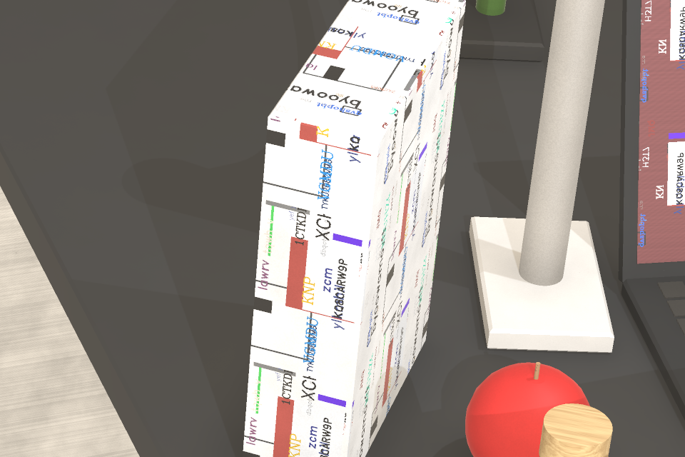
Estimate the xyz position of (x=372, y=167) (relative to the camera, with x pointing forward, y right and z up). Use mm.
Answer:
(1356, 15, 31)

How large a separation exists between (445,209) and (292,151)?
14.63 inches

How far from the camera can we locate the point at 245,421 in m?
1.466

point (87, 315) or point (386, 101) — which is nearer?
point (386, 101)

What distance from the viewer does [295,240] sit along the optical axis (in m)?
1.394

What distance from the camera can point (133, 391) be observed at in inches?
60.66

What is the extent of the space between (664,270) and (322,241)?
0.341 meters

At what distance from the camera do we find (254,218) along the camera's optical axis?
5.575 feet

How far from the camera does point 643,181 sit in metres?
1.643

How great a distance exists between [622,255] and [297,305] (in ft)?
1.008

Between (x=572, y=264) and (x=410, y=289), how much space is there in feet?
0.564

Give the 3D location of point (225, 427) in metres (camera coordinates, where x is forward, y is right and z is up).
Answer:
(1.520, -0.066, -0.112)

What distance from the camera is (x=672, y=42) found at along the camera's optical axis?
1.630m

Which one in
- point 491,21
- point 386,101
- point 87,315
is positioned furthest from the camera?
point 491,21

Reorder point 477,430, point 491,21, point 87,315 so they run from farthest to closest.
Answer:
point 491,21
point 87,315
point 477,430

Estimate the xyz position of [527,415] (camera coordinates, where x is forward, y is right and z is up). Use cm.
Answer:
(145.7, 10.0, -10.1)

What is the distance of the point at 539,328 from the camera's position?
159.8 cm

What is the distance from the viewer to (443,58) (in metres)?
1.454

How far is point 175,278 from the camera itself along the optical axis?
1.638 m

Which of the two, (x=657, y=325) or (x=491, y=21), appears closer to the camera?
(x=657, y=325)

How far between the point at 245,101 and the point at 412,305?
32.4cm

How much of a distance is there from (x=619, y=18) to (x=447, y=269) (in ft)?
1.185
